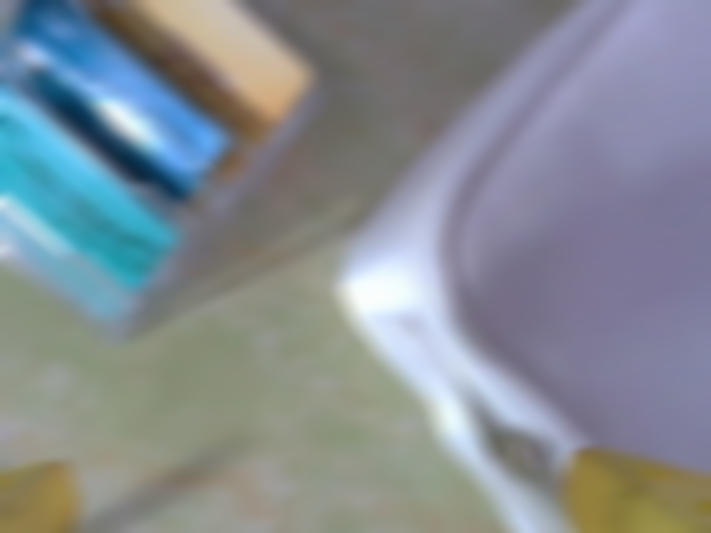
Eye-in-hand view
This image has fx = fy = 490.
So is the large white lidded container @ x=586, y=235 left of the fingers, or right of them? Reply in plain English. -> From the hand's current position, the large white lidded container @ x=586, y=235 is to the right.
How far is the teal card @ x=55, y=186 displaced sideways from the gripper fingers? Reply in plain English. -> Taken left-right from the claw, the teal card @ x=55, y=186 is located 9.6 cm to the left.
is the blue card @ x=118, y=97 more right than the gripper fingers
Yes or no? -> no
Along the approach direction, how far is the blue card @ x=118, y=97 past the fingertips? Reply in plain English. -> Measured along the approach axis, the fingertips are short of the blue card @ x=118, y=97 by 11.9 cm.
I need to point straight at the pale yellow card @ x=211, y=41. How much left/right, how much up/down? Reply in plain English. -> The in-plane displacement between the gripper axis and the pale yellow card @ x=211, y=41 amounts to 3.8 cm to the left and 7.9 cm up.
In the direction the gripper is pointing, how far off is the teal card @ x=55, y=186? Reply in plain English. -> The approach-axis offset between the TCP and the teal card @ x=55, y=186 is 11.0 cm.
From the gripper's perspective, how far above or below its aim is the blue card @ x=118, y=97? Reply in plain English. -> In the wrist view, the vertical jog that puts the tool tip in line with the blue card @ x=118, y=97 is 6.0 cm up.
